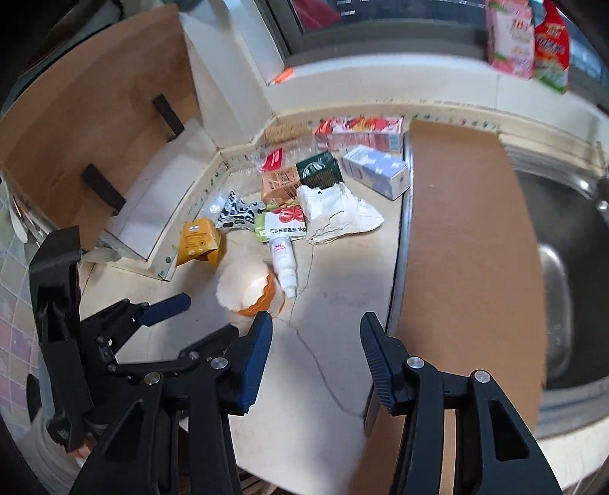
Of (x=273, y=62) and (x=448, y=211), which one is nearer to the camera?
(x=448, y=211)

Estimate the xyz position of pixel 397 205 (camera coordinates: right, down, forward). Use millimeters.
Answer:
(106, -66, 264)

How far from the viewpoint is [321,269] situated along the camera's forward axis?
25.3cm

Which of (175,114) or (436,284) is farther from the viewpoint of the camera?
(175,114)

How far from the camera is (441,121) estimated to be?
318 mm

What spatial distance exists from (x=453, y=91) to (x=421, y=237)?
0.30 m

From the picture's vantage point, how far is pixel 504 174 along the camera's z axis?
230 mm

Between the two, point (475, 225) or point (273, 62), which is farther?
point (273, 62)

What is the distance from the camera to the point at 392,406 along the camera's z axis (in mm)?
63

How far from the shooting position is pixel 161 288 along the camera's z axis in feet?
1.06

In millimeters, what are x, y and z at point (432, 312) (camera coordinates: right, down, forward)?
(112, 47, 190)

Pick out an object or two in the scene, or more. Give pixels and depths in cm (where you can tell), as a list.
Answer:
- brown cardboard sheet [464, 228]: 21.7 cm
- steel sink [551, 248]
- crumpled white bag [335, 213]: 23.7 cm
- torn paper cup [247, 289]: 24.5 cm
- small white bottle [283, 259]: 24.8 cm
- yellow bag [200, 239]: 27.8 cm

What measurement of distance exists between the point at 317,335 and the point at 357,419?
0.09m

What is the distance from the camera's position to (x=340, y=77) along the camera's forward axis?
32.5 centimetres

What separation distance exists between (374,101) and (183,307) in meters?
0.44

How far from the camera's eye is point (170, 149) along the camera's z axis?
1.045ft

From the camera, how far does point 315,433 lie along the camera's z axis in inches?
6.83

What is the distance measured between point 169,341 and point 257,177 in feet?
0.95
